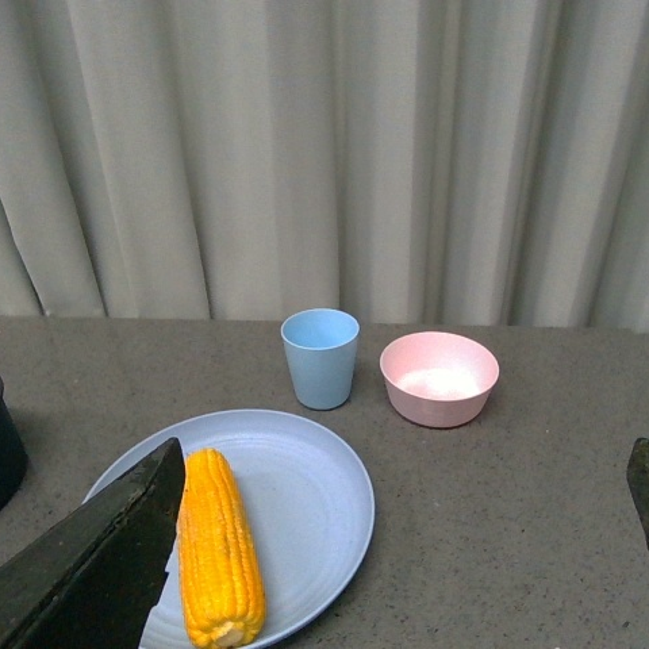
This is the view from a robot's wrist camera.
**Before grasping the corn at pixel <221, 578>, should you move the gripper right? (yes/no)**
No.

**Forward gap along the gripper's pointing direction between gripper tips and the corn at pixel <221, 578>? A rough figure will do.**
14 cm.

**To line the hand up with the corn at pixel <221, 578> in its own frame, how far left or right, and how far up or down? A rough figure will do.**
9 cm to the left, 23 cm down.

